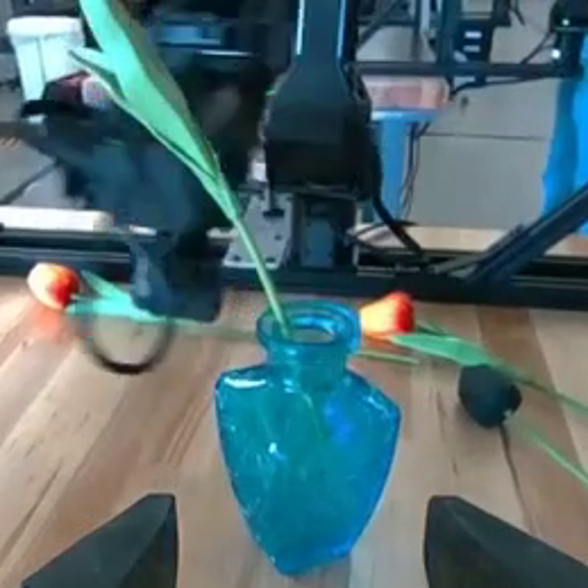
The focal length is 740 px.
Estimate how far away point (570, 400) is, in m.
0.502
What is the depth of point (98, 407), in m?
0.502
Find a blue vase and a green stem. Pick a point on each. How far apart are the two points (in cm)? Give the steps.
Blue vase: pixel (307, 418), depth ≈ 32.4 cm
Green stem: pixel (518, 425), depth ≈ 47.8 cm
Gap across the image ≈ 15.1 cm
Depth gap = 47.8 - 32.4 = 15.4 cm
Total distance = √(gap across the image² + depth gap²) = √(15.1² + 15.4²) = 21.6 cm
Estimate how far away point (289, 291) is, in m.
0.657
